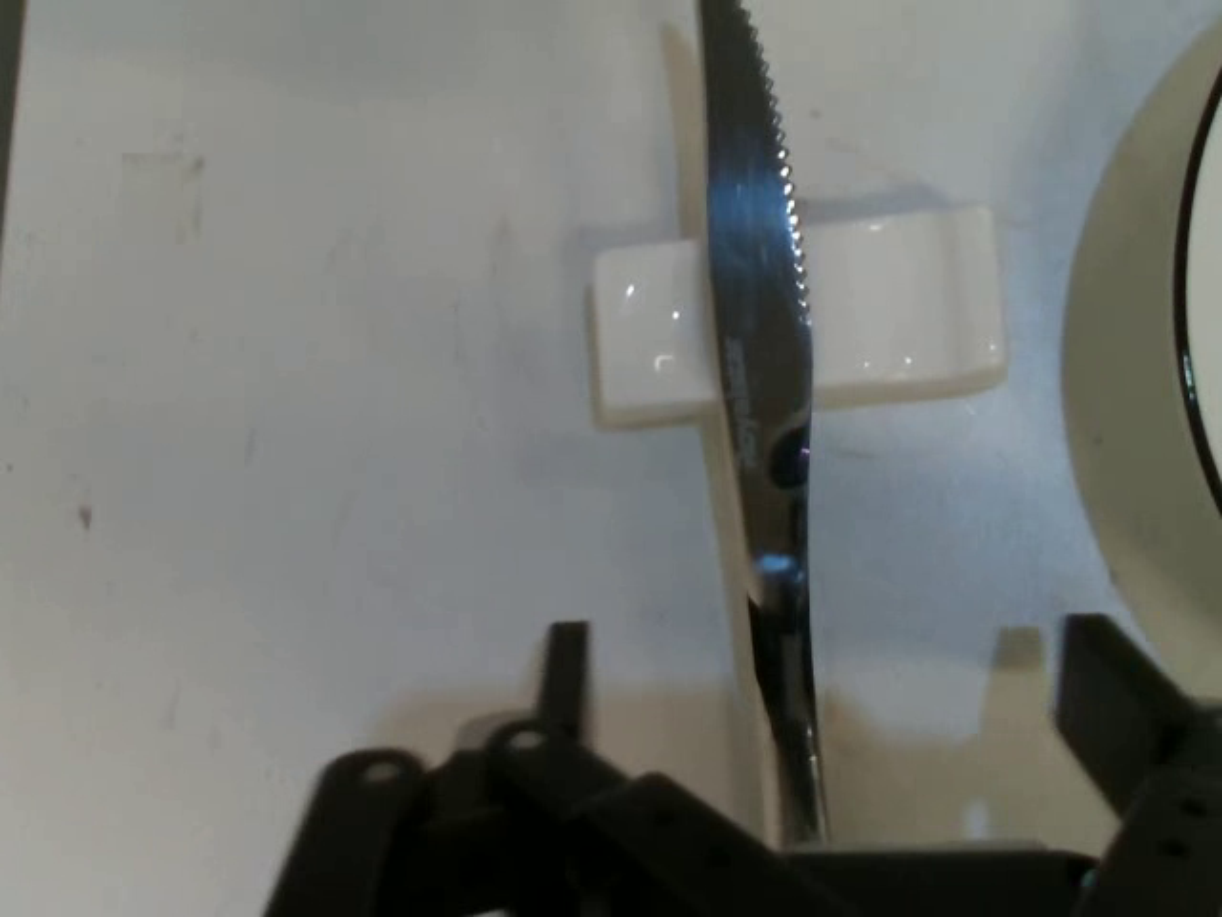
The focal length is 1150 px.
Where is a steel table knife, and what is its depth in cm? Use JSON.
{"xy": [757, 268], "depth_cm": 20.6}
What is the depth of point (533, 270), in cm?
23.8
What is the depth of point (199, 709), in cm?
24.0
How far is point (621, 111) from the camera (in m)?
0.238
